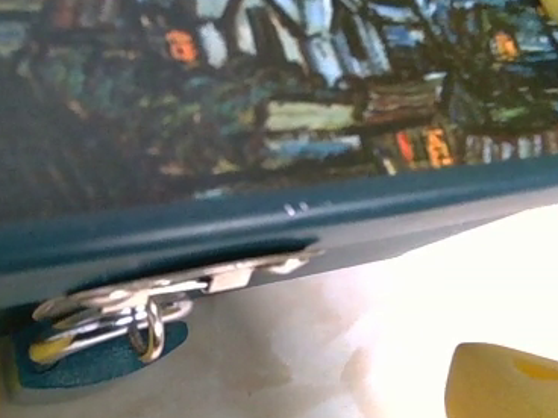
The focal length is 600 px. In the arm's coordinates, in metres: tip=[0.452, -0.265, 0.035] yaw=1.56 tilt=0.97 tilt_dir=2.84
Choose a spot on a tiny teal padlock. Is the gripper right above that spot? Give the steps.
Tiny teal padlock: pixel (93, 361)
Spot straight below the gripper: (180, 379)
Offset right in the image ≈ -0.020 m
Offset up in the image ≈ 0.001 m
Image right, in the arm's axes = (cos(yaw), sin(yaw)) = (cos(1.56), sin(1.56)) = (0.011, 1.000)
Image up, in the arm's axes = (-sin(yaw), cos(yaw)) = (-1.000, 0.011)
Move = offset right × image right + offset up × image up = -0.020 × (0.011, 1.000) + 0.001 × (-1.000, 0.011) = (-0.001, -0.020) m
New position = tip + move = (0.452, -0.265) + (-0.001, -0.020) = (0.451, -0.285) m
Length of the move = √((-0.001)² + (-0.020)²) = 0.02002 m
Lined up (within 0.02 m)? 0.02002 ≥ 0.02, so no
